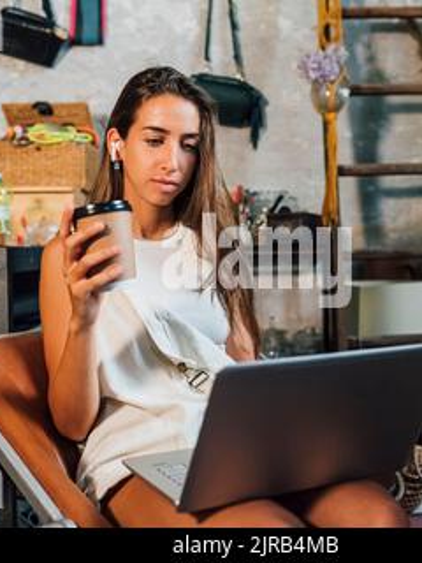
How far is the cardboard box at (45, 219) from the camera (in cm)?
261.3
